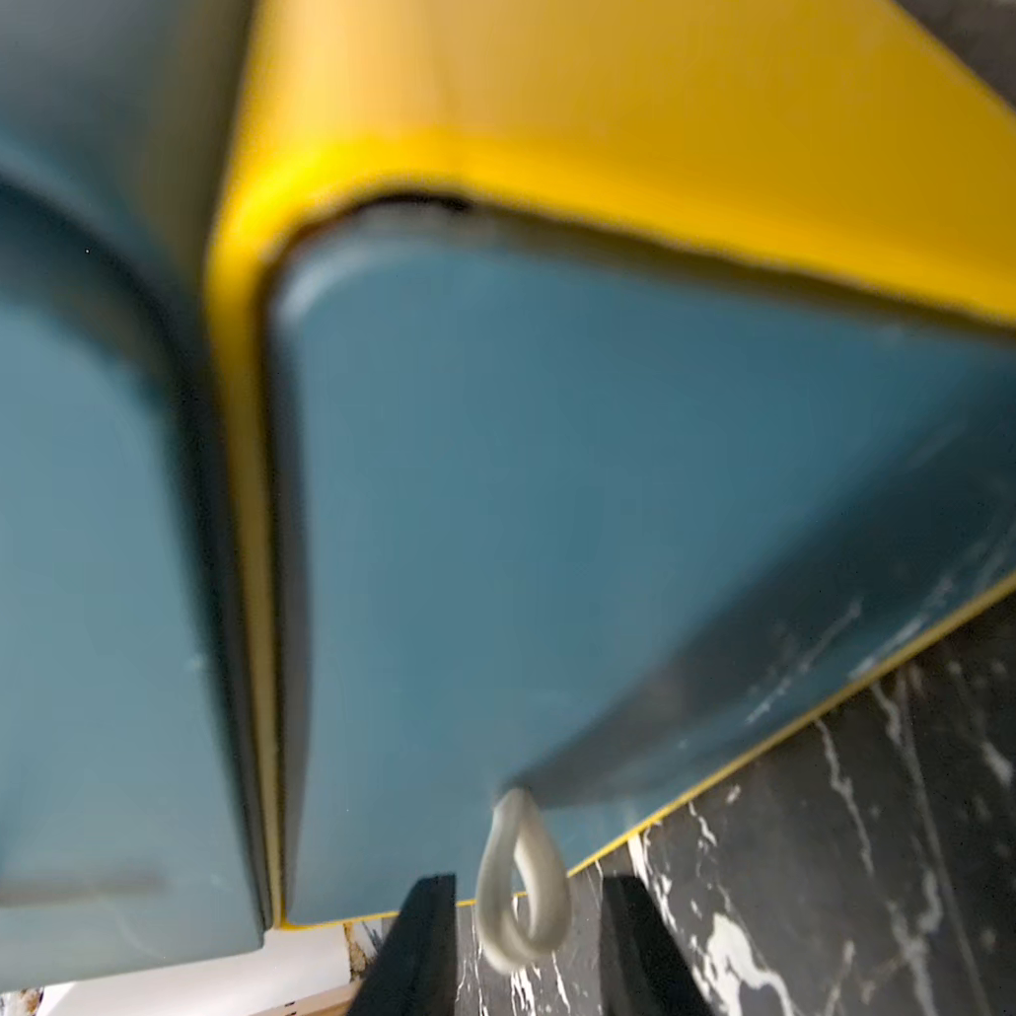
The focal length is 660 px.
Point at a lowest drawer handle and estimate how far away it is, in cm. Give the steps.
Location: (521, 845)
Opposite edges: (477, 880), (567, 880)
Size in the image = 567 - 477 = 90 px
True size ≈ 1.2 cm
Distance = focal length × true size / size in the image = 660 × 1.2 / 90 = 8.8 cm
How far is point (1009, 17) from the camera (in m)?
0.076
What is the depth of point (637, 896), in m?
0.086
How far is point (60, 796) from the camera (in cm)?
7.3
